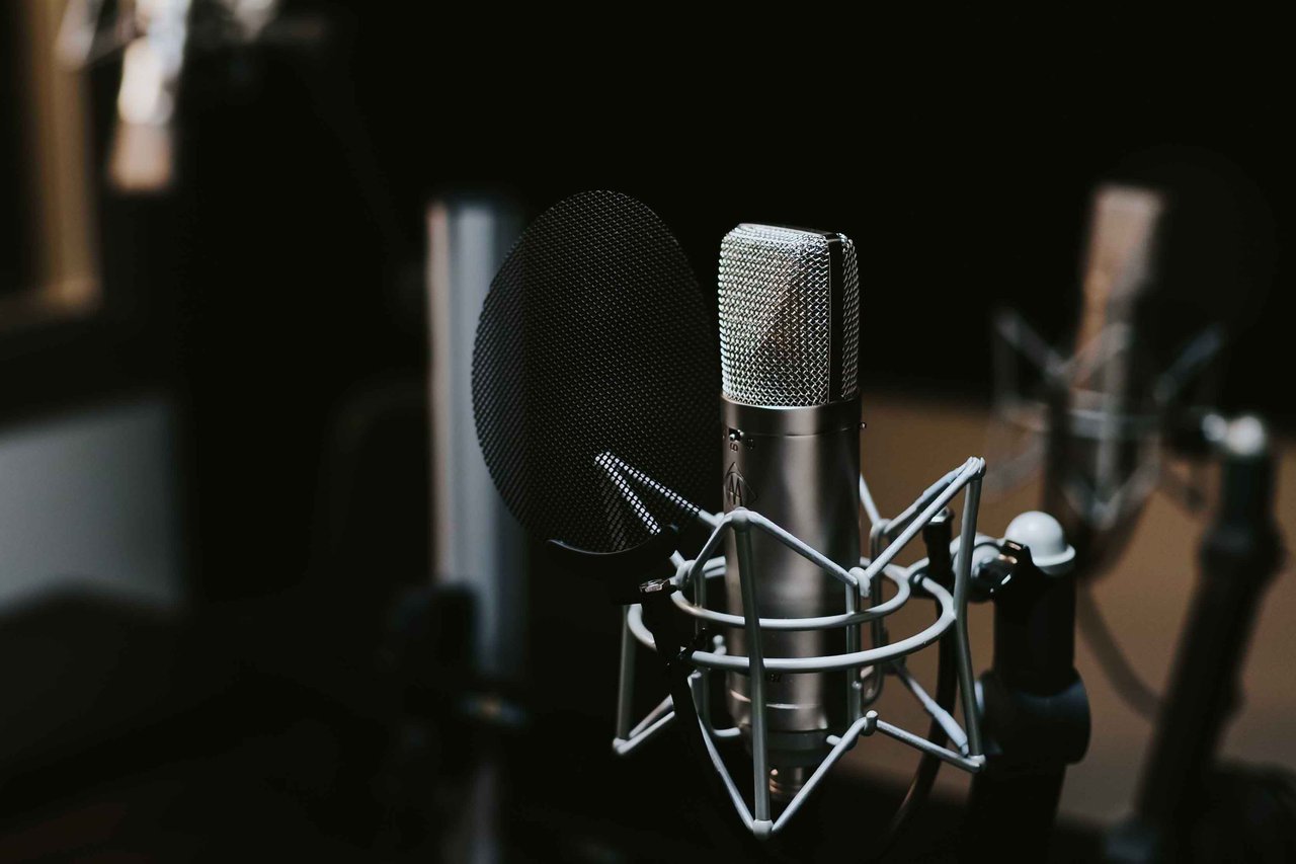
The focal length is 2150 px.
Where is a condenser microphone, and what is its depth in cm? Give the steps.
Pixel: (790, 466)
Endpoints: (790, 229), (794, 793)
Size in the image = √((794 - 790)² + (793 - 229)²) = 564 px
Physical size ≈ 19.2 cm
Depth = focal length · physical size / size in the image = 2150 · 19.2 / 564 = 73.2 cm
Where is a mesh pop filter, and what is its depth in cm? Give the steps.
Pixel: (597, 377)
Endpoints: (590, 192), (605, 550)
Size in the image = √((605 - 590)² + (550 - 192)²) = 358 px
Physical size ≈ 12.5 cm
Depth = focal length · physical size / size in the image = 2150 · 12.5 / 358 = 75.1 cm
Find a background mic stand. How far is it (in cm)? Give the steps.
Pixel: (1211, 657)
Endpoints: (1160, 860), (1262, 424)
Size in the image = √((1262 - 1160)² + (860 - 424)²) = 448 px
Physical size ≈ 27.2 cm
Depth = focal length · physical size / size in the image = 2150 · 27.2 / 448 = 130.5 cm
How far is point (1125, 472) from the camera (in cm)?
138.9
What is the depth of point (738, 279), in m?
0.748
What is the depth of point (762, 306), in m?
0.739
